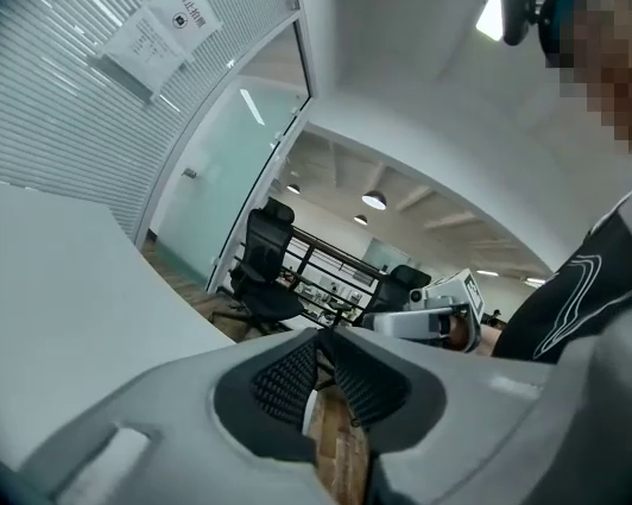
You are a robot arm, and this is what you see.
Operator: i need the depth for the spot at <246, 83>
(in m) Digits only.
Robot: 1.637
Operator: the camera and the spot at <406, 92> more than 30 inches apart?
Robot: yes
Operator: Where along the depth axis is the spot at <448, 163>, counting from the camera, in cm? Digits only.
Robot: 160.5
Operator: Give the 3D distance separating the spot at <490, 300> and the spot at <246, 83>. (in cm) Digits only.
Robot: 863.1
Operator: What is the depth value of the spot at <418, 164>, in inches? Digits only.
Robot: 65.0
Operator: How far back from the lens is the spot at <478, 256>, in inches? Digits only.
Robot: 189.6
